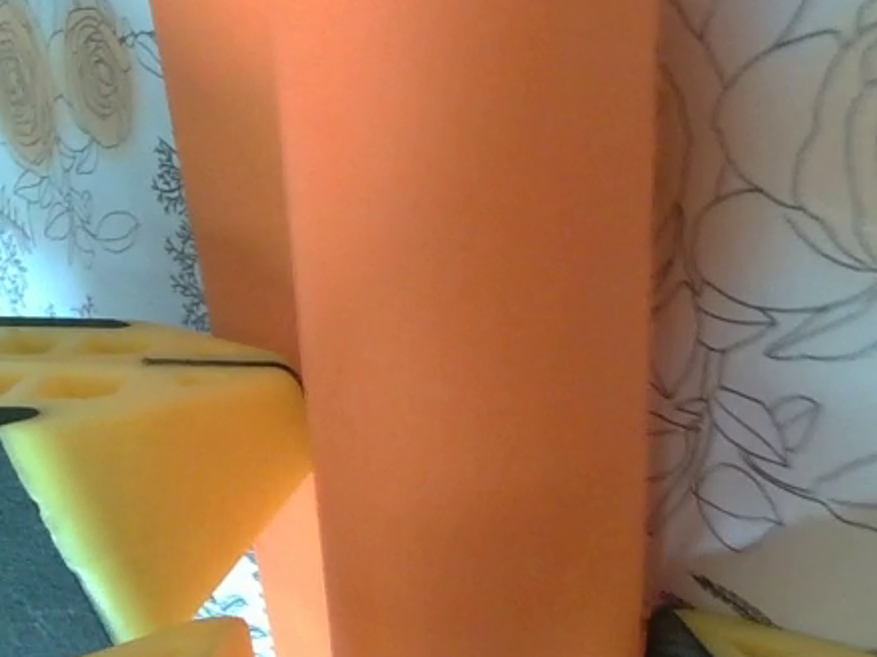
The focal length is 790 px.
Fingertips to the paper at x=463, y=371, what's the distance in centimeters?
About 3.9 cm
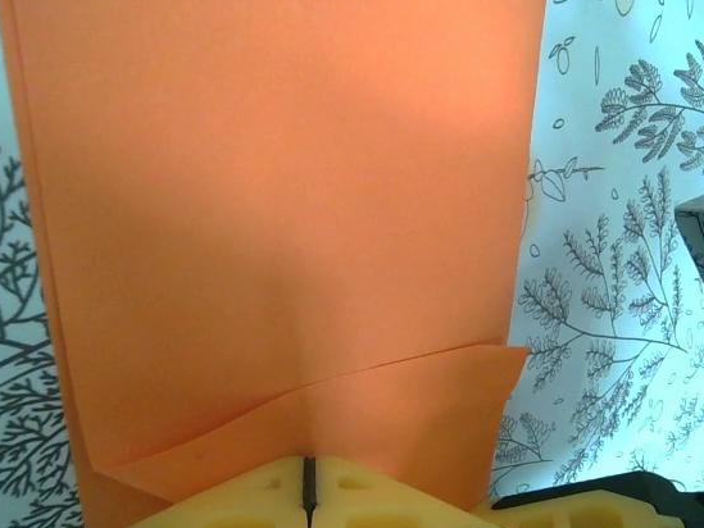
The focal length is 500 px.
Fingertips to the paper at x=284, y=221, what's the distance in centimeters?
About 4.9 cm
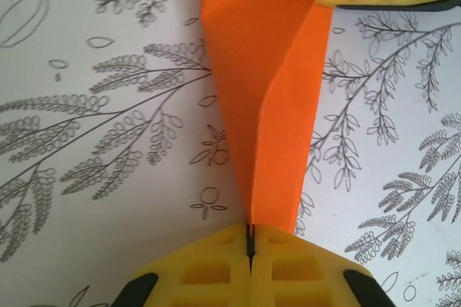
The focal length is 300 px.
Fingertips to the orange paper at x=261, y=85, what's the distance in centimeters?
About 4.9 cm
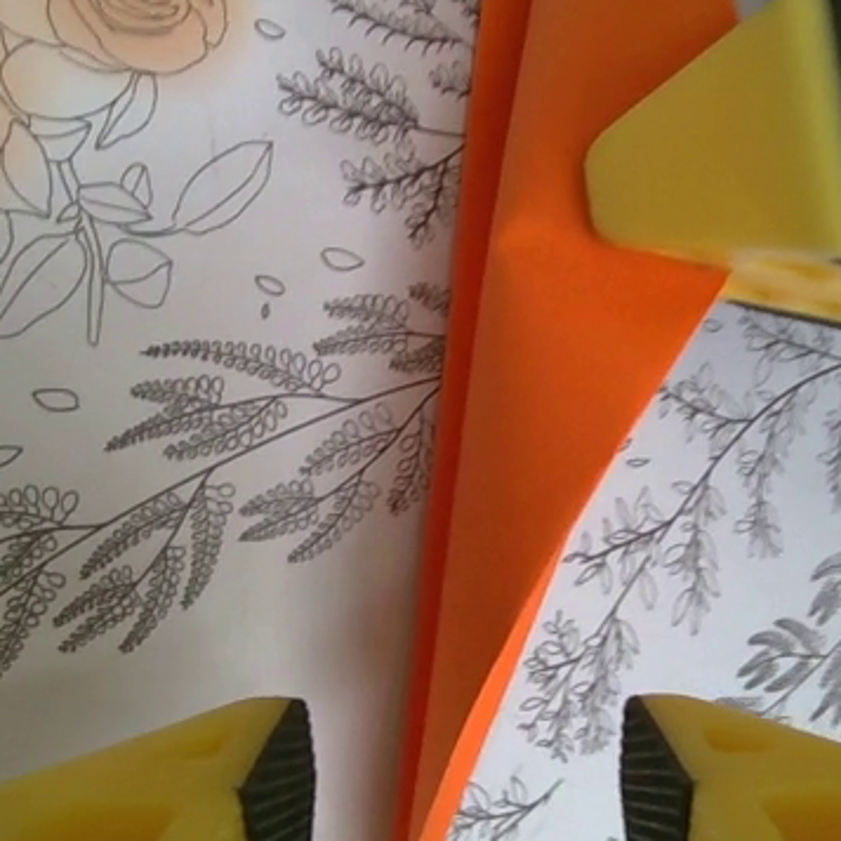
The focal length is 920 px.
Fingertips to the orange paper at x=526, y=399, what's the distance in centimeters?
About 5.3 cm
